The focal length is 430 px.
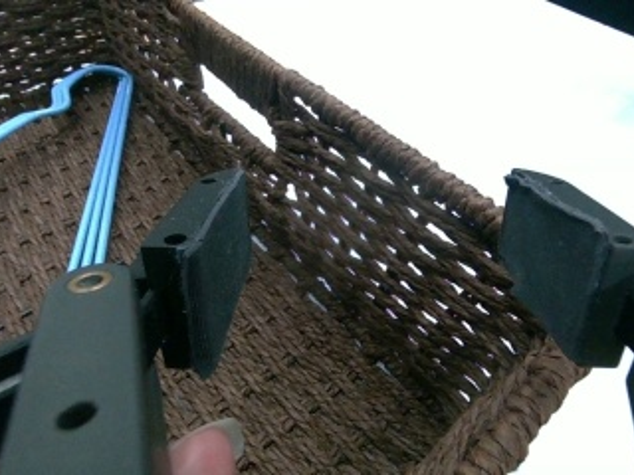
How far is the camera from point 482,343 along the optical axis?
5.87 inches

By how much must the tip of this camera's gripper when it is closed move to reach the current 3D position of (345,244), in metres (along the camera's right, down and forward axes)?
(0.000, 0.008, 0.084)

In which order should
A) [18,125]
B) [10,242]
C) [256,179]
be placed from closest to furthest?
[256,179]
[10,242]
[18,125]

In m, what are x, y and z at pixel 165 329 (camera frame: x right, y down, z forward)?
(-0.028, 0.017, 0.082)

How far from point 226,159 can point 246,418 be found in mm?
139

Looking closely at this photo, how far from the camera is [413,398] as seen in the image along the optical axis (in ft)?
0.663

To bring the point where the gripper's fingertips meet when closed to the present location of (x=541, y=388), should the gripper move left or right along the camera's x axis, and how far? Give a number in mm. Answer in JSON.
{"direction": "right", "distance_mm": 36}

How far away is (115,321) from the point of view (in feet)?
0.217

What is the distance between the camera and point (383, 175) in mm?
159

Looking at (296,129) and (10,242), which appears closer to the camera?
(296,129)

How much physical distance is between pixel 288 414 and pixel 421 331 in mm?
73

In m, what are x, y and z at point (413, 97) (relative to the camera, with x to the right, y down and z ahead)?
(0.087, -0.125, 0.380)

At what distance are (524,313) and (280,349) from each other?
0.125m

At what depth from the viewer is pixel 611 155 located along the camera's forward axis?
34.3cm

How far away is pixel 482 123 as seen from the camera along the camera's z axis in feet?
1.181

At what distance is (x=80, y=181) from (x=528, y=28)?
497mm

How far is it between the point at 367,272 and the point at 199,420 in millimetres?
99

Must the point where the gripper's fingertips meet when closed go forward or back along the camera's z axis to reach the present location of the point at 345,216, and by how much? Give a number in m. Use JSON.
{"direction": "forward", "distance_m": 0.078}

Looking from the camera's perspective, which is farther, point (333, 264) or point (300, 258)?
point (300, 258)

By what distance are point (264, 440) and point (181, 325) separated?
13.0cm

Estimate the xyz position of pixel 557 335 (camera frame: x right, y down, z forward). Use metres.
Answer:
(0.051, 0.021, 0.088)

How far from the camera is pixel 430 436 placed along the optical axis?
191 millimetres

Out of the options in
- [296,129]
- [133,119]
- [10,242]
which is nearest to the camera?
[296,129]

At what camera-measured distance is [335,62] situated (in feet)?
1.347

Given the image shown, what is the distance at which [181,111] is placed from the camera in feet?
0.891

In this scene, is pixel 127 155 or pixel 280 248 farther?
pixel 127 155

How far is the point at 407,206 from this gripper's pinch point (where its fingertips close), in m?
0.051
